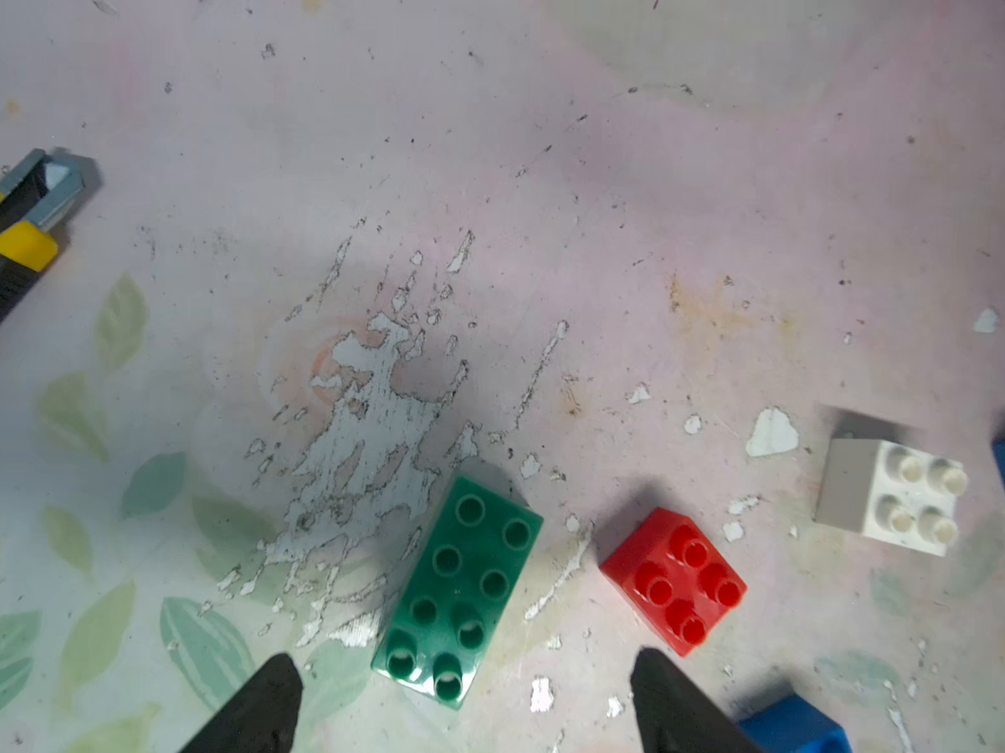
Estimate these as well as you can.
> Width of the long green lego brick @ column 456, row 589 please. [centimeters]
3.1 centimeters.
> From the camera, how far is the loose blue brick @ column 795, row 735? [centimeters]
14.8 centimeters.
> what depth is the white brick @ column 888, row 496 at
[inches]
5.7 inches.
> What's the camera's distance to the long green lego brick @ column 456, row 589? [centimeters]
13.5 centimeters.
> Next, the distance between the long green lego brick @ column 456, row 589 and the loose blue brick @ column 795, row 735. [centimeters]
12.8 centimeters.
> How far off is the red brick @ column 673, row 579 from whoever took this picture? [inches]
5.5 inches.
